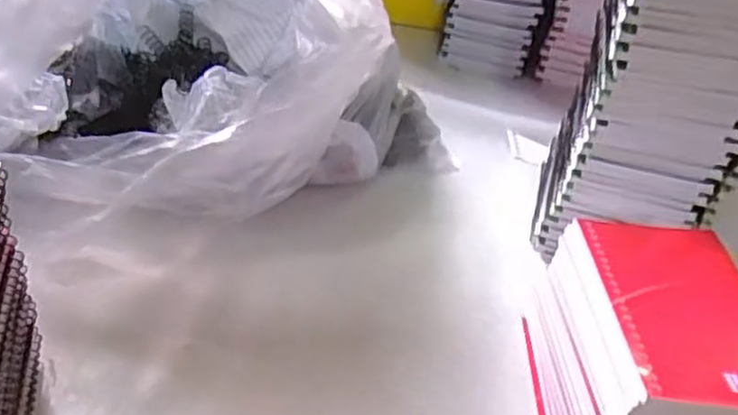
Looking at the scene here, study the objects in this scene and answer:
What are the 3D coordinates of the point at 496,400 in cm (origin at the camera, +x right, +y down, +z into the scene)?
(7.7, 12.4, 48.8)

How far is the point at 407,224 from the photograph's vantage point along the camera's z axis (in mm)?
606

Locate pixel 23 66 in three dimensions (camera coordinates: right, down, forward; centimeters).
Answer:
(-26.6, -10.9, 50.6)

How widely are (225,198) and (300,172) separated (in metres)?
0.060

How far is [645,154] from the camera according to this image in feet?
1.766

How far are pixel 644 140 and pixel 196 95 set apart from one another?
0.321 metres

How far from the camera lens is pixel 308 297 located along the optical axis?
0.528 m

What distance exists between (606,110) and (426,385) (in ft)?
0.731

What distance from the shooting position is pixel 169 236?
53.1 cm

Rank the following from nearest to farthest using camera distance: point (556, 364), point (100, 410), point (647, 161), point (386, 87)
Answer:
point (100, 410)
point (556, 364)
point (647, 161)
point (386, 87)

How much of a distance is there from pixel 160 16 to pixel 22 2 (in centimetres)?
12.3

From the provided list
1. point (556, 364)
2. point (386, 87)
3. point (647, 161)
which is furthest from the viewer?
point (386, 87)

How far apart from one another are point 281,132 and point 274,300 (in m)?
0.123

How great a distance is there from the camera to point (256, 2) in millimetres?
582

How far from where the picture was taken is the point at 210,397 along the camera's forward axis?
1.477ft

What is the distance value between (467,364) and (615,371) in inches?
4.91

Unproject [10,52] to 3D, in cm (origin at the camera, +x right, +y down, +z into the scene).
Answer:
(-26.9, -11.7, 49.3)

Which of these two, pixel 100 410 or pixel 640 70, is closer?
pixel 100 410

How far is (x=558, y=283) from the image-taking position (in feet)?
1.574

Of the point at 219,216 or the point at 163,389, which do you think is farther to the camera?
the point at 219,216

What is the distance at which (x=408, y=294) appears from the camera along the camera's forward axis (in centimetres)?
54.9

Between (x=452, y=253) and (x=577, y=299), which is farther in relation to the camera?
(x=452, y=253)

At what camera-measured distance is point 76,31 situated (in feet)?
1.751
